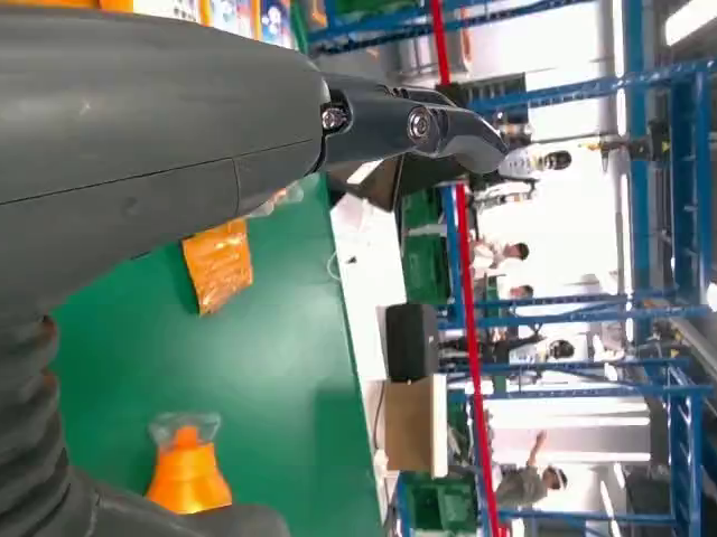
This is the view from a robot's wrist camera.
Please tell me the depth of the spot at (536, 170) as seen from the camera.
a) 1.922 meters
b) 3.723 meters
b
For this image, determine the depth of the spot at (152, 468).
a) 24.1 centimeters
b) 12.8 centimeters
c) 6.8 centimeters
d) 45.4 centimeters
d
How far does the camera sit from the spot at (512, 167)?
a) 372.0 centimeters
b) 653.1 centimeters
a
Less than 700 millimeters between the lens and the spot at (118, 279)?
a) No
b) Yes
b
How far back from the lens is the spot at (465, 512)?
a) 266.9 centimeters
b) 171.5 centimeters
a
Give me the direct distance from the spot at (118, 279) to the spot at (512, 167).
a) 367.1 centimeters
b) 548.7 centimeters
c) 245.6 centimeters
a
